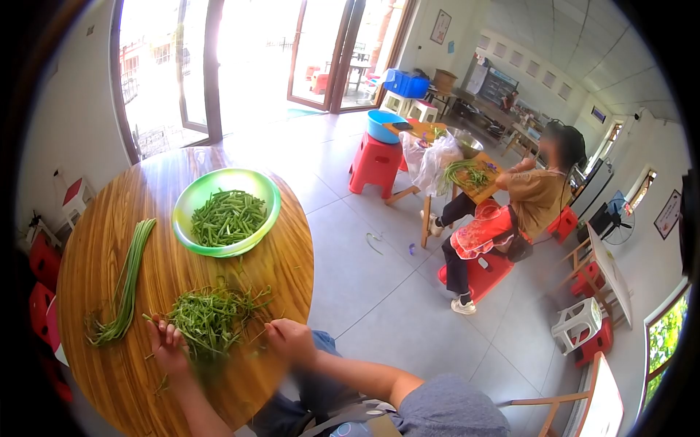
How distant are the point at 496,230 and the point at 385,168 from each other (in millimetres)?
996

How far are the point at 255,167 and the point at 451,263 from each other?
200.4 centimetres

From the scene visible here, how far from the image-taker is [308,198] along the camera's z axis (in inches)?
68.57

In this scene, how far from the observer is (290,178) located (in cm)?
200.0

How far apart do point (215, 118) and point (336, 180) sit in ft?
4.24

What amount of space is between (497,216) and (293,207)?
1.00m

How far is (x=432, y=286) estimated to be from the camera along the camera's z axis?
1388mm

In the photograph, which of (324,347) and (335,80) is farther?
(335,80)

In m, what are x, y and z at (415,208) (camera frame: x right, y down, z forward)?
(0.506, -0.140, 1.864)

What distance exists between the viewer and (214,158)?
0.70 metres

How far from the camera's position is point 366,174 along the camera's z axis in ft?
5.58

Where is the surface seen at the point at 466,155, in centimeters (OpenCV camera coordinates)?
(69.2, -43.8, 123.7)

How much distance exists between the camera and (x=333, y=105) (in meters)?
2.69

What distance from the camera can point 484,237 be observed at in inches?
40.82

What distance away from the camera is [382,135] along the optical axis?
1.51 metres

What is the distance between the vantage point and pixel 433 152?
3.734 ft

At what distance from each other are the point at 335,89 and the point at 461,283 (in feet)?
8.72

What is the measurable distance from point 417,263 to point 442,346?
0.61 meters

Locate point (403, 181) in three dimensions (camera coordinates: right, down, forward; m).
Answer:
(0.437, -0.405, 2.016)

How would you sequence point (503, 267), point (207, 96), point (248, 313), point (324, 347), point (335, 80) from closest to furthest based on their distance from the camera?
point (248, 313) → point (324, 347) → point (503, 267) → point (207, 96) → point (335, 80)

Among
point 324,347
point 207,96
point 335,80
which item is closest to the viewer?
point 324,347

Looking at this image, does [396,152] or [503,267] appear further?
[396,152]
